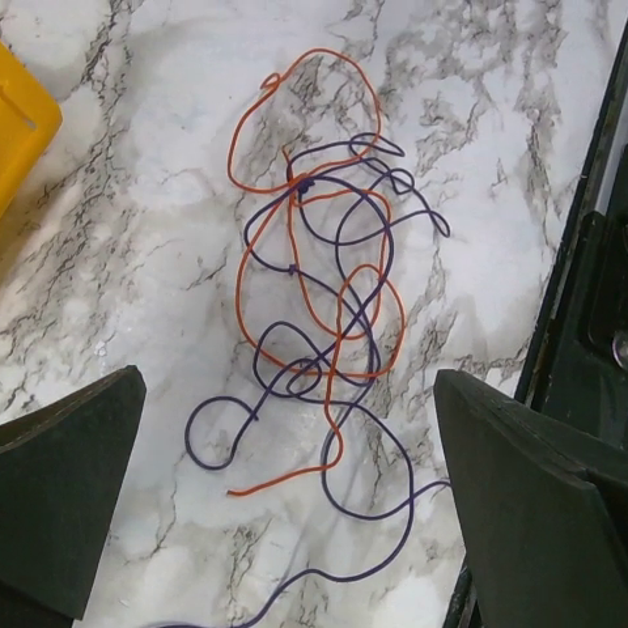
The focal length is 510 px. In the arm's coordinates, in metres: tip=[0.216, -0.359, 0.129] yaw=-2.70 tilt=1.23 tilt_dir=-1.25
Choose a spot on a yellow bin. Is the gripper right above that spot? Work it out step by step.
Yellow bin: at (17, 118)
Going straight down, the gripper lands at: (227, 431)
Gap right in the image ~ -0.101 m
Gap up in the image ~ 0.114 m
Image right, in the arm's axes = (cos(yaw), sin(yaw)) = (cos(-2.70), sin(-2.70)) = (-0.904, -0.427)
Image up, in the arm's axes = (-sin(yaw), cos(yaw)) = (0.427, -0.904)
Move = gap right * image right + gap up * image up = -0.101 * (-0.904, -0.427) + 0.114 * (0.427, -0.904) = (0.140, -0.060) m
New position = tip + move = (0.216, -0.359) + (0.140, -0.060) = (0.356, -0.419) m
Distance to move = sqrt(0.140**2 + (-0.060)**2) = 0.152 m
Lined up (within 0.02 m)? 0.152 >= 0.02, so no
